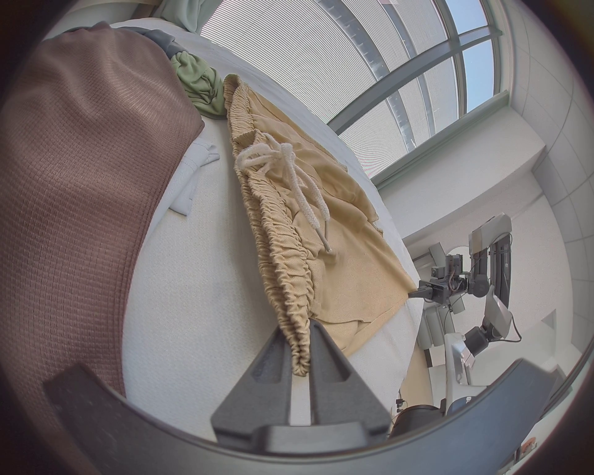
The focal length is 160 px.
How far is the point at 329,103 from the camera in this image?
1098mm

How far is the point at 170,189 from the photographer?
3.32 inches

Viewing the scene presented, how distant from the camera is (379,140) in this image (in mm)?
1409

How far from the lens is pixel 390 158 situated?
64.87 inches

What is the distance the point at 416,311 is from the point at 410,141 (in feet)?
6.279

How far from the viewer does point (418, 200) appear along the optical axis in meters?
1.645

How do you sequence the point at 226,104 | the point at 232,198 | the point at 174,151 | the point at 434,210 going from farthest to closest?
the point at 434,210 > the point at 226,104 > the point at 232,198 > the point at 174,151

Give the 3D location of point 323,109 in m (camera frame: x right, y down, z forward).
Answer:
(0.233, -1.116, 1.146)

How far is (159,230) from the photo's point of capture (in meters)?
0.078

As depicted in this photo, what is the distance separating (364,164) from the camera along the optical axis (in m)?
1.696

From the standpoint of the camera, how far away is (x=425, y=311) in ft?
5.672

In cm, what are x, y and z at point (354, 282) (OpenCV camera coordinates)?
(7.3, 5.7, 19.3)

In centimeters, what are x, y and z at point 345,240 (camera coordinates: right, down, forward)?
(7.1, 0.2, 22.6)

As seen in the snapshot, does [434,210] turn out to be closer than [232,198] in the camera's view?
No

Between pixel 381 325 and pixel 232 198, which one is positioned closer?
pixel 232 198

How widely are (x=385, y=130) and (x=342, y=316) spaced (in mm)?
1855

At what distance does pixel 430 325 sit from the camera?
5.299 ft

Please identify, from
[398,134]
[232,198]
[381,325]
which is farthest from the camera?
[398,134]

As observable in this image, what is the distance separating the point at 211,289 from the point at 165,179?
2.92 inches

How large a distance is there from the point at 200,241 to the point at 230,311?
0.049 metres

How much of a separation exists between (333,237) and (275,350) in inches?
6.33

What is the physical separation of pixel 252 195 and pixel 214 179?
1.97 inches

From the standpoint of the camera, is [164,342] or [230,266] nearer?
[164,342]
